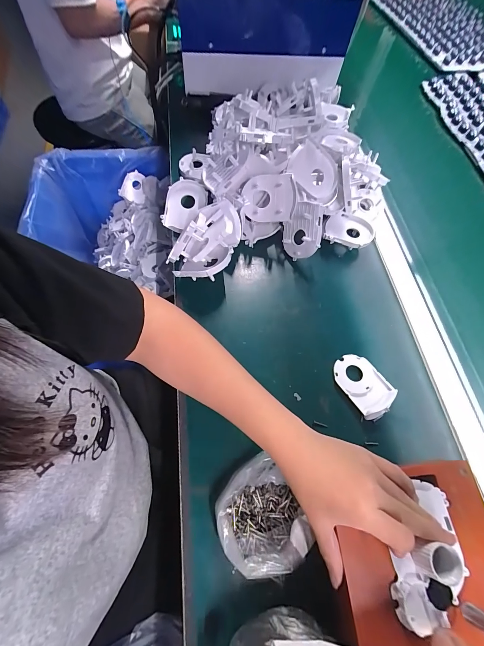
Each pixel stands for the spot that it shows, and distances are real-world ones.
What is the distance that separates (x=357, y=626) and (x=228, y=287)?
0.384m

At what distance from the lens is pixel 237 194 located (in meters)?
0.419

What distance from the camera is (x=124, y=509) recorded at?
0.305 meters

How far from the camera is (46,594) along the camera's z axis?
18.9 centimetres

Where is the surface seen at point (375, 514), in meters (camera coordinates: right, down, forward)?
(0.107, 0.153, 0.223)

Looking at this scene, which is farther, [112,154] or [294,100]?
[112,154]

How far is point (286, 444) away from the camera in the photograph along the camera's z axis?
0.261 meters

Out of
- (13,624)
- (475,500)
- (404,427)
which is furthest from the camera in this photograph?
(404,427)

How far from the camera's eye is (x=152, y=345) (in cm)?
29.1

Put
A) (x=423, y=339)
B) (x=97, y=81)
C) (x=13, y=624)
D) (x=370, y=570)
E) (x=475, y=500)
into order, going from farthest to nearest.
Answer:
(x=97, y=81) > (x=423, y=339) > (x=475, y=500) > (x=370, y=570) > (x=13, y=624)

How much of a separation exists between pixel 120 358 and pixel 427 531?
32.4 centimetres

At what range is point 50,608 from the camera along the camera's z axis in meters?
0.187

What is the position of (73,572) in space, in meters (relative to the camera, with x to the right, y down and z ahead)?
(-0.131, 0.194, 0.217)

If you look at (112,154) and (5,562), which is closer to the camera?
(5,562)

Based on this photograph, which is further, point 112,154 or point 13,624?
point 112,154

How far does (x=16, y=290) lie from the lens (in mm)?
198

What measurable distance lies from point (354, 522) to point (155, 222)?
697 millimetres

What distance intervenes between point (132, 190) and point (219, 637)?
0.892 meters

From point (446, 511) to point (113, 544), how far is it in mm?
317

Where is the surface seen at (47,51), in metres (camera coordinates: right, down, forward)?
(-0.516, -0.718, 0.740)

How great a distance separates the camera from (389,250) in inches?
20.14

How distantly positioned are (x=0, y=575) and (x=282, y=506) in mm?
237

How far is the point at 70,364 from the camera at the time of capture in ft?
0.795
